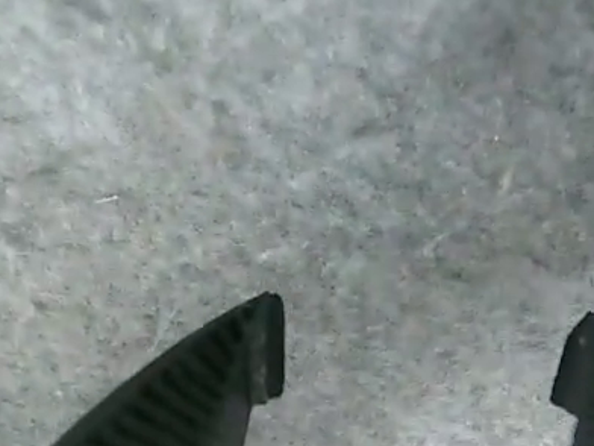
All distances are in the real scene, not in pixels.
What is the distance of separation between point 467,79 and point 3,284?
15.2 cm

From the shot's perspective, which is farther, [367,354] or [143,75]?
[367,354]

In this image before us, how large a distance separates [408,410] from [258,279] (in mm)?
67

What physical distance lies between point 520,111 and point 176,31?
0.085 metres

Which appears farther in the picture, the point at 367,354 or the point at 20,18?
the point at 367,354

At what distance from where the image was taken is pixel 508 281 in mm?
188

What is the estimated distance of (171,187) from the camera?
0.188 metres

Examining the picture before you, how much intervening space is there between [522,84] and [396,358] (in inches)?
3.68

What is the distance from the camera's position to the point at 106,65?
0.566 ft

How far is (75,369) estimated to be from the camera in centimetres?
23.2

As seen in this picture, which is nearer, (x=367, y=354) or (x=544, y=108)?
(x=544, y=108)

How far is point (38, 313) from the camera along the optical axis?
8.70 inches

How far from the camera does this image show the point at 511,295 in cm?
19.1

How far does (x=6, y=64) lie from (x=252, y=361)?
0.356 ft

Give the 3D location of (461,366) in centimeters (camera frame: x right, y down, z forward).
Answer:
(5.0, 4.4, 20.7)

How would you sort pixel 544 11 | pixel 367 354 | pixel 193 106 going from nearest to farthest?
pixel 544 11, pixel 193 106, pixel 367 354

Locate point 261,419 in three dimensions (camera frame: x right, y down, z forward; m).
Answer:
(-0.012, 0.066, 0.233)

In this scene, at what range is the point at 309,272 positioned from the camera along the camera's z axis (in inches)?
7.76

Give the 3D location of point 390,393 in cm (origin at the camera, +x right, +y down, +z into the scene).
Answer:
(3.0, 5.4, 21.8)

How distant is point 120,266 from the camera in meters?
0.206

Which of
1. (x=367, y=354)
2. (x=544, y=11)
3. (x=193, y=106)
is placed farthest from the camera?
(x=367, y=354)

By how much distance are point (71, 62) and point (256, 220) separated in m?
0.062

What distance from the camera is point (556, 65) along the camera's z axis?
0.154 metres
